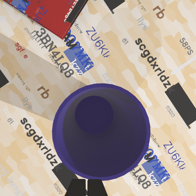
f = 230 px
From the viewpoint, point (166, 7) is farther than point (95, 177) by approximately 0.10 meters.
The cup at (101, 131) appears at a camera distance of 0.28 meters.
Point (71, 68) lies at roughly 0.28 meters from the camera.
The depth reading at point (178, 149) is 0.29 meters.
